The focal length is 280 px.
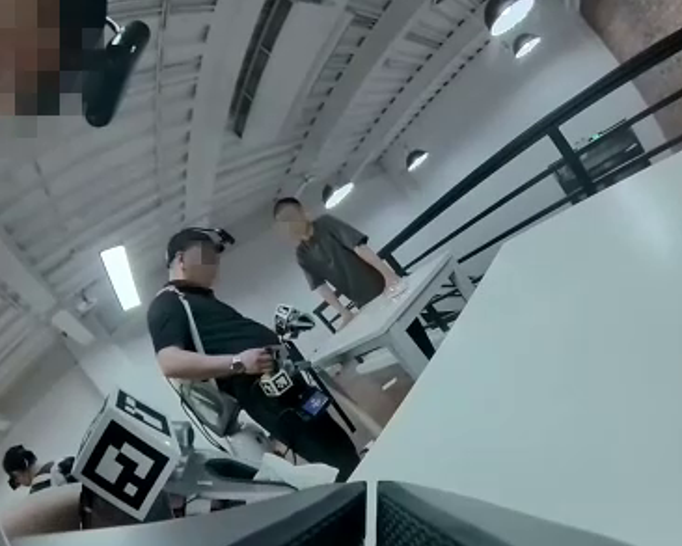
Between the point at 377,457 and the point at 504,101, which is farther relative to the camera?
the point at 504,101

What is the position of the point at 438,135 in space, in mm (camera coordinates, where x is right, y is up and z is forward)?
(1778, 2707, 5171)

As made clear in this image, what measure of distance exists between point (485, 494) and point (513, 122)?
5.74 metres

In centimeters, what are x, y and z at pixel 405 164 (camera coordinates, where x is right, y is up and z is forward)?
(128.2, 228.5, 582.7)

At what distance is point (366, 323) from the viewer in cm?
111.6

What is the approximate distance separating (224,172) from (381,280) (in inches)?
105.63

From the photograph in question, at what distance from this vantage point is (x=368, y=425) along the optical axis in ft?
4.61

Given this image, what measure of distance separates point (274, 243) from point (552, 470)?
460.9cm

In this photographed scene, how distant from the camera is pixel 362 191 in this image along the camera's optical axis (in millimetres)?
5530

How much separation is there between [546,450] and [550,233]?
1.481ft

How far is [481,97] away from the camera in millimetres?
4429

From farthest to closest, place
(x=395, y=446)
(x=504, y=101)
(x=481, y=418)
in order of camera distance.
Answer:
(x=504, y=101), (x=395, y=446), (x=481, y=418)

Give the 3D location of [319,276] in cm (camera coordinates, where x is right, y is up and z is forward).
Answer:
(-13.2, -2.1, 175.4)

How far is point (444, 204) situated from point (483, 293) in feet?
4.32

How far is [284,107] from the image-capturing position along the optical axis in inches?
101.15

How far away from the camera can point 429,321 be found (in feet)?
7.83

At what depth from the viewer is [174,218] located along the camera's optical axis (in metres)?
3.25

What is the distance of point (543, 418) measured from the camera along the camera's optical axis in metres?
0.15

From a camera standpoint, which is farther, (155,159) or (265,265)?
(265,265)

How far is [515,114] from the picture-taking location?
419.4cm

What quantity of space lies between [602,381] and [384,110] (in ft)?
17.58

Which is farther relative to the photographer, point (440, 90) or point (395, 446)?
point (440, 90)

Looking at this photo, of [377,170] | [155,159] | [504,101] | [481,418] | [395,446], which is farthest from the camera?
[377,170]
